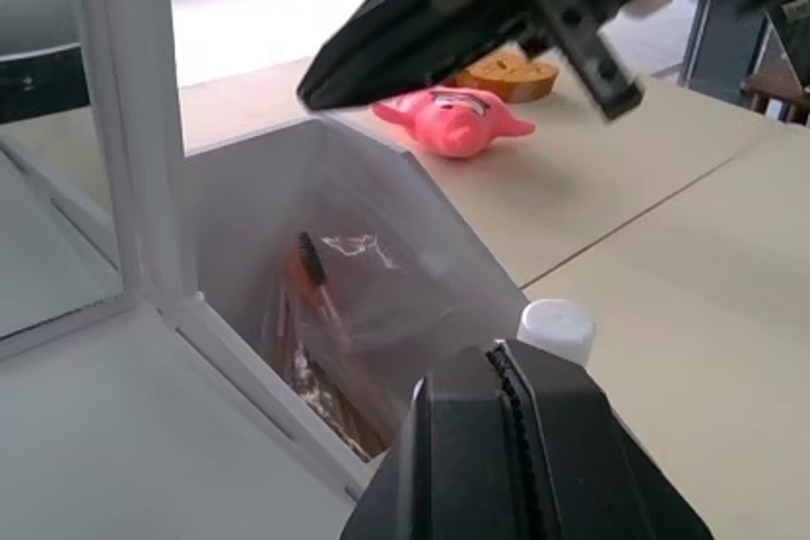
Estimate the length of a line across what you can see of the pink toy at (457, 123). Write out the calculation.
Real size ≈ 10.9 cm
Edge pixels: (393, 123), (531, 123)
Apparent size = 531 − 393 = 138 px
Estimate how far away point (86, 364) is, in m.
0.199
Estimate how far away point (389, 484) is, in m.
0.069
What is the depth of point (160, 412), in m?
0.189
